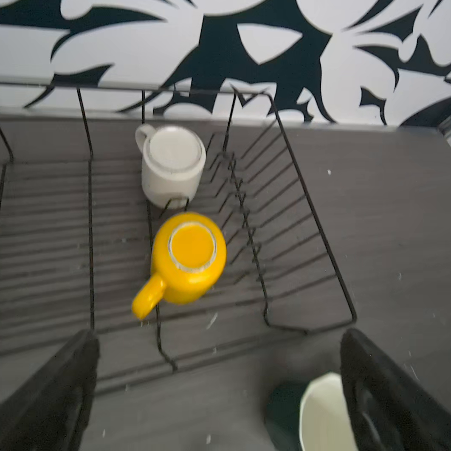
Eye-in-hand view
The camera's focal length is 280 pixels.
**Question:** Which is farther from the fingertips of the gripper in this image, the dish rack @ (5, 258) or the yellow mug @ (190, 241)?
**Answer:** The dish rack

**Question:** To land on the white mug @ (173, 149), should the dish rack @ (5, 258) move up or down on screen?
**Answer:** Up

**Question:** Relative position in the image: is the dish rack @ (5, 258) right or left of the white mug @ (173, 149)?
**Answer:** Left

**Question:** Determine whether a 0.52 metres forward translation of the gripper leaves the fingertips short of the point level with the white mug @ (173, 149).
**Answer:** No

